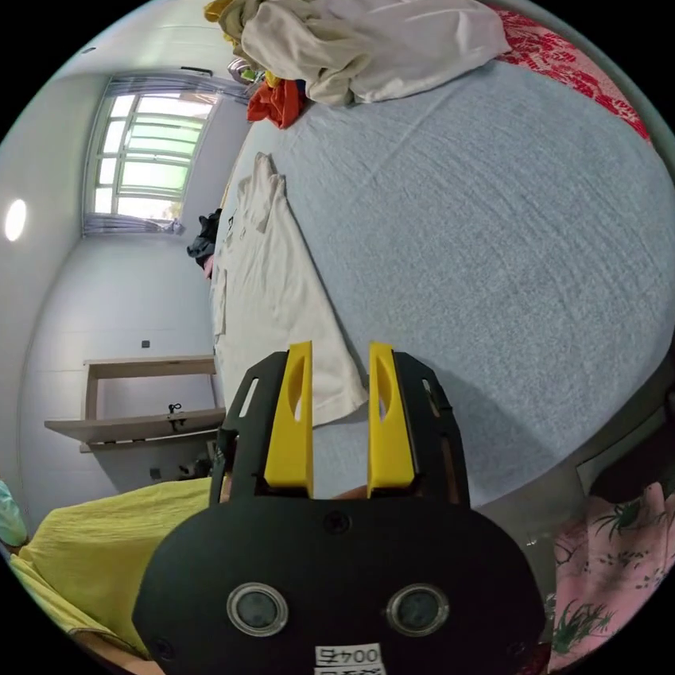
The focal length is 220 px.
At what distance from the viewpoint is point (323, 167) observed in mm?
316

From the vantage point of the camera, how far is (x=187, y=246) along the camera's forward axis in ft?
11.79

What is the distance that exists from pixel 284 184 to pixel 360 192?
280mm

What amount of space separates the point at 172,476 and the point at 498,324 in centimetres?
317.8

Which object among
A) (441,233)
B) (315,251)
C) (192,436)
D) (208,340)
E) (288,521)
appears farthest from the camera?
(208,340)

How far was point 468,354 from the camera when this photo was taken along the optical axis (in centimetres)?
15.5

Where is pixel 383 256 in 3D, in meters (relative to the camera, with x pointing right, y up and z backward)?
(0.048, 0.086, -0.223)

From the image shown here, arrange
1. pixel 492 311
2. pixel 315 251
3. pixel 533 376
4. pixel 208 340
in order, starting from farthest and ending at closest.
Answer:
1. pixel 208 340
2. pixel 315 251
3. pixel 492 311
4. pixel 533 376

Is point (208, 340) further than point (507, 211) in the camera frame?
Yes

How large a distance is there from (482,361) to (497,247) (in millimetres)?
89

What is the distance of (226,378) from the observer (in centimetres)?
75.7

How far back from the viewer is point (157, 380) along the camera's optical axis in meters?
2.75

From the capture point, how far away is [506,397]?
0.424 ft

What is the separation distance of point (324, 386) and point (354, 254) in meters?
0.17

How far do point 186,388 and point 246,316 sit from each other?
3.44 m

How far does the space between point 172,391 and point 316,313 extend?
3.68 metres

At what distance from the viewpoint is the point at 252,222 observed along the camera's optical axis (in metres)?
0.56

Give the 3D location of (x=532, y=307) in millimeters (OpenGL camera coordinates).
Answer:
(135, 24, -118)

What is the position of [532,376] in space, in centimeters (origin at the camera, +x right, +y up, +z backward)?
(13.5, -2.4, -11.6)

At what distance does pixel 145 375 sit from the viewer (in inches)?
96.85

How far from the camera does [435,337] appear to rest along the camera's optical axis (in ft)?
0.58

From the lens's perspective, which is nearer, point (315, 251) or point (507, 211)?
point (507, 211)

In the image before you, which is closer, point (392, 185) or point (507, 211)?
point (507, 211)
